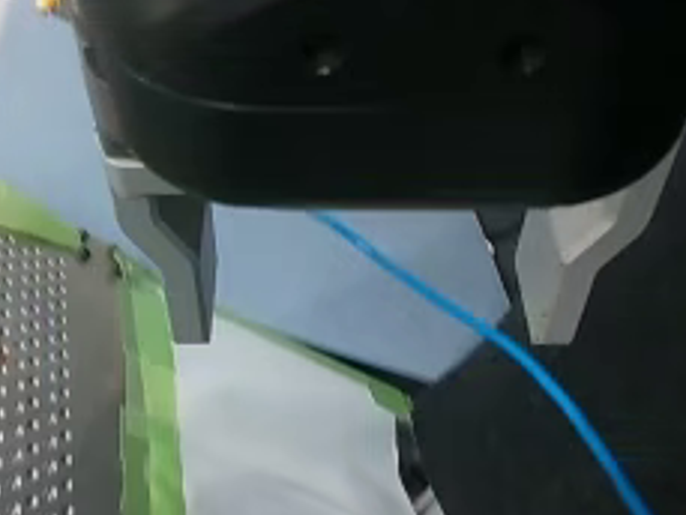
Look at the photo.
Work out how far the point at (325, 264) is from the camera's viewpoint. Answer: I'd say 37.8 in.
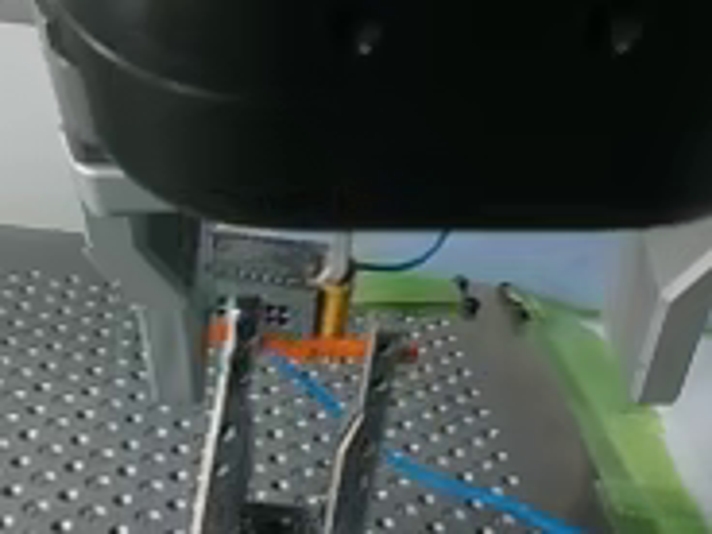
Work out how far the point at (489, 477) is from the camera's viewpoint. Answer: I'd say 19.5 in.
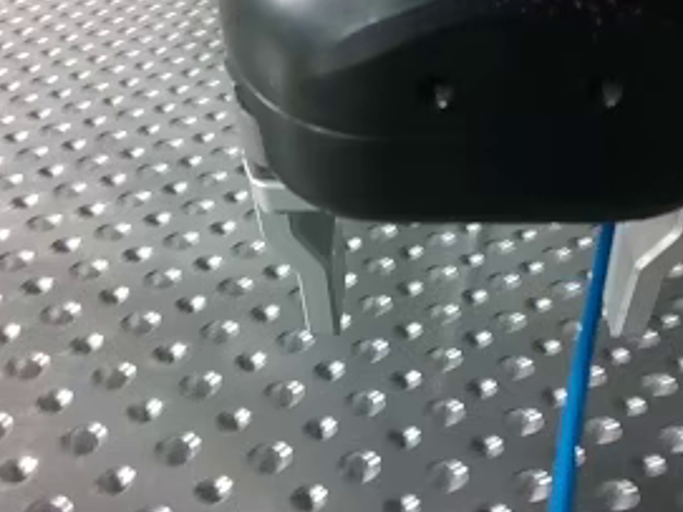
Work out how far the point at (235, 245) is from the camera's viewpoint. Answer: I'd say 9.4 in.
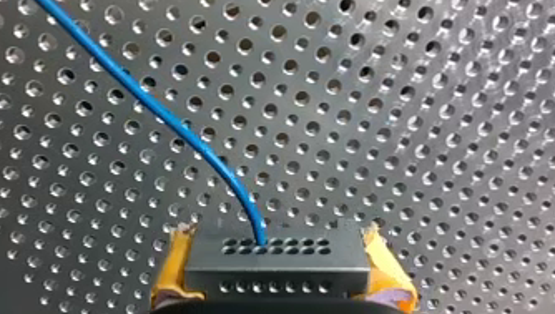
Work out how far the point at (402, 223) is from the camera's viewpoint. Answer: I'd say 13.3 in.
